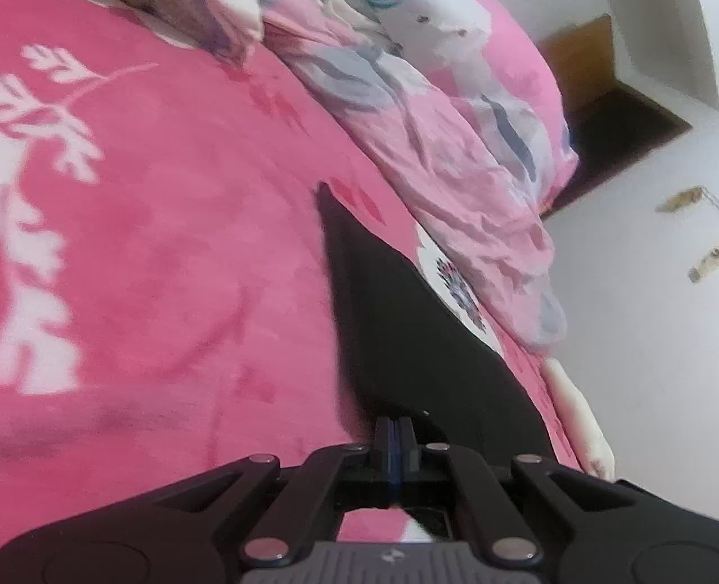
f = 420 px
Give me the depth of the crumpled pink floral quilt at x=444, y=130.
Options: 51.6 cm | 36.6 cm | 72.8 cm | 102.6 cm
72.8 cm
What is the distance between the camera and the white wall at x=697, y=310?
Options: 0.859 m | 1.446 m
1.446 m
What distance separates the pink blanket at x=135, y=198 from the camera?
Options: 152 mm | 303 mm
152 mm
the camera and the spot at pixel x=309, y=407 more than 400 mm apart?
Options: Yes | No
No
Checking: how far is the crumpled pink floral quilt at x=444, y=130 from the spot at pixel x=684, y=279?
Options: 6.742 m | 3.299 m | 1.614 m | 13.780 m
1.614 m
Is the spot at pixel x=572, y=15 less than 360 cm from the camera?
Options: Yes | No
Yes
